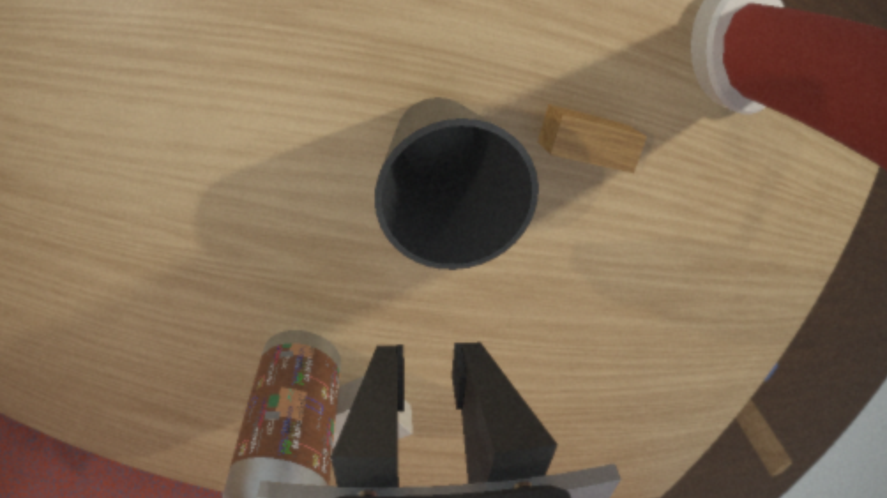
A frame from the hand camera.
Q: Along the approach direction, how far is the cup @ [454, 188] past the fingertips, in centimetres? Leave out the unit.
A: 12.4
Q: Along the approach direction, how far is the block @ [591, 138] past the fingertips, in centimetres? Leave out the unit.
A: 12.3
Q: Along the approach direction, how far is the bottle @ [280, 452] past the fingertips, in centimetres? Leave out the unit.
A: 3.9
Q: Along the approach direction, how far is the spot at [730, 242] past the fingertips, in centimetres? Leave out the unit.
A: 15.3
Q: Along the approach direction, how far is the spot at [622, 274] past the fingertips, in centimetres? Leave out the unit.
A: 15.2
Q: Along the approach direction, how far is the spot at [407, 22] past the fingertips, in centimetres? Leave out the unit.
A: 14.4
